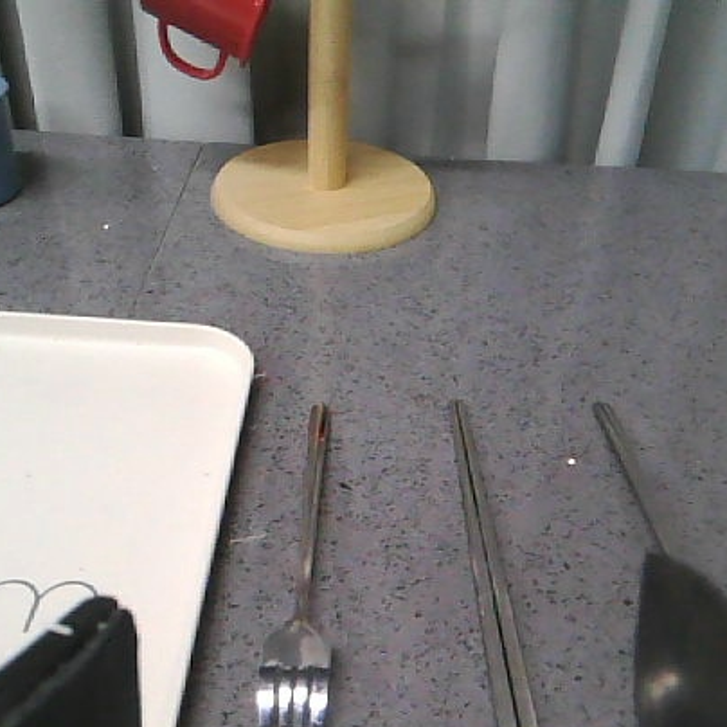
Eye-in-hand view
Tell me which way, left or right, the TCP should go for the tray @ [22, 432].
Answer: left
Am I, at my fingertips, closer than 20 cm to the thin metal handle?
Answer: no
From the fingertips, how far forward (along the gripper axis) is the tray (cm)?
Answer: 27.1
What distance is the chopsticks from the camera at (cm)?
Answer: 35.0
Along the line the hand is pointing, how far ahead of the fingertips does the fork lie (cm)?
Answer: 19.4
Work out how far left or right the chopsticks is from the claw. Give it in cm. Use signs: + is right.
Answer: 4.2
